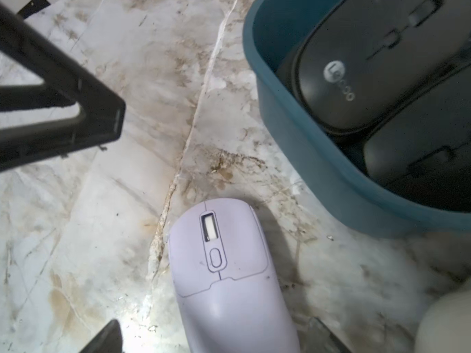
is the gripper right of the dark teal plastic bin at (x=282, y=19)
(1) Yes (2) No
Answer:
(2) No
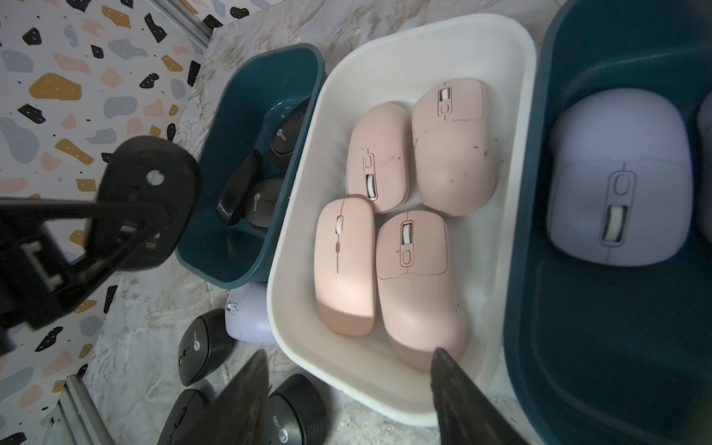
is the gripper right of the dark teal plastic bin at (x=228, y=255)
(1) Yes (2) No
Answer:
(1) Yes
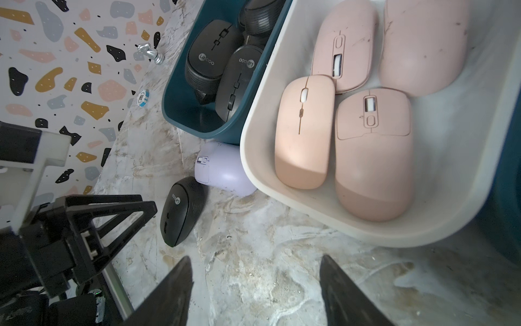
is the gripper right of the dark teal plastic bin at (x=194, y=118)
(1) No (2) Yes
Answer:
(2) Yes
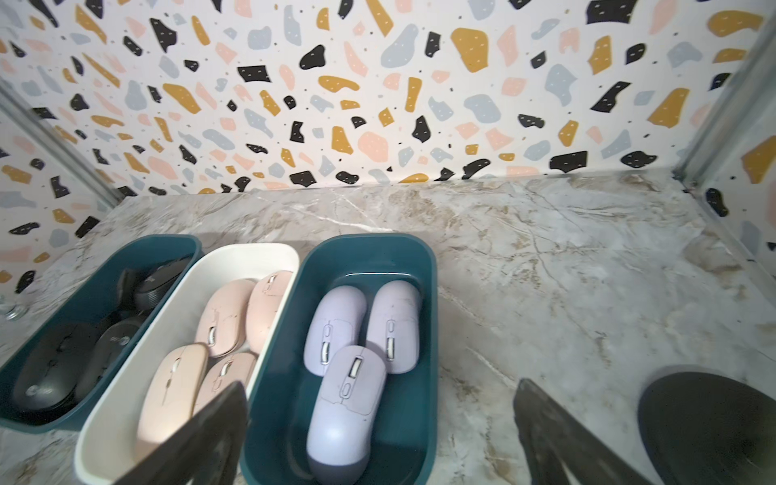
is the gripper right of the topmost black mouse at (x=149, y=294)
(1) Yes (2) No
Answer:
(1) Yes
